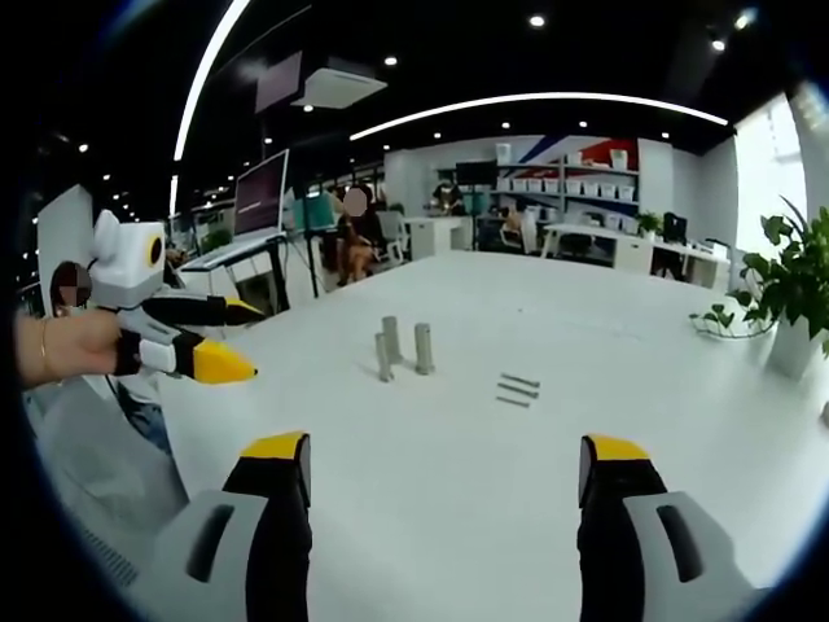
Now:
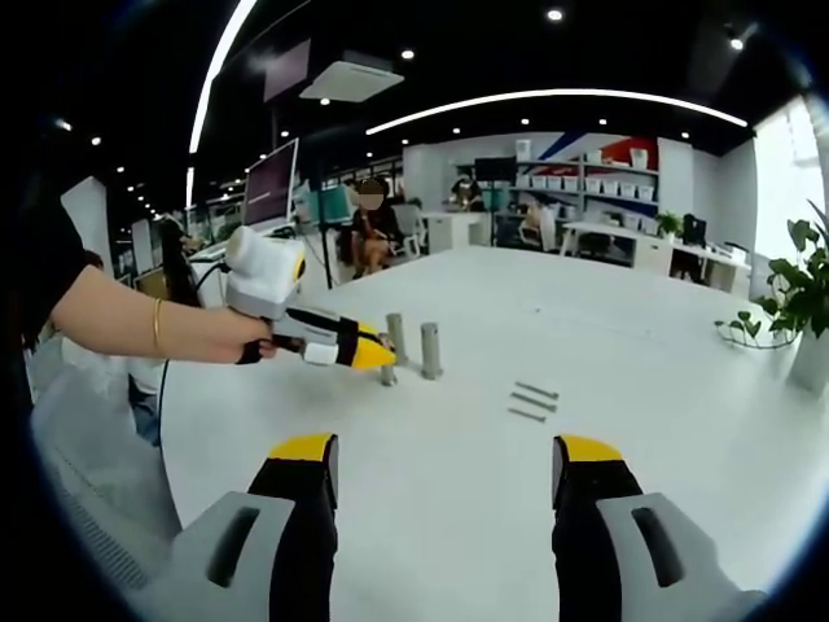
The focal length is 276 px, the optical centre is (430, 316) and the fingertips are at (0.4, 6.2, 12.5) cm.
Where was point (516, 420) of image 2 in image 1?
[504, 409]
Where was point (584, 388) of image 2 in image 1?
[568, 379]
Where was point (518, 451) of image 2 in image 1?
[507, 439]
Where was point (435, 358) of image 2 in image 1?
[428, 355]
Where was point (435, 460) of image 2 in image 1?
[433, 444]
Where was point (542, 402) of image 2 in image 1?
[525, 390]
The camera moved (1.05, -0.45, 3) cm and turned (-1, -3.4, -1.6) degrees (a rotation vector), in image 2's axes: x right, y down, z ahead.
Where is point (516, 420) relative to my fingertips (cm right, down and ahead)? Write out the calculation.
Same point in image 1: (504, 409)
Lens distortion: too large to triangulate
Depth ~ 24.2 cm
Right of the camera ~ 8.3 cm
Down from the camera ~ 10.0 cm
Offset = (right, down, depth) - fingertips = (8.3, 10.0, 24.2) - (0.4, 6.2, 12.5) = (7.9, 3.8, 11.7) cm
Would the fingertips close on that exact spot? no
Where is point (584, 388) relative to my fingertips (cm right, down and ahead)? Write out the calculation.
Same point in image 1: (568, 379)
Lens distortion: too large to triangulate
Depth ~ 27.4 cm
Right of the camera ~ 17.7 cm
Down from the camera ~ 8.2 cm
Offset = (right, down, depth) - fingertips = (17.7, 8.2, 27.4) - (0.4, 6.2, 12.5) = (17.3, 2.0, 14.9) cm
Would the fingertips close on that exact spot? no
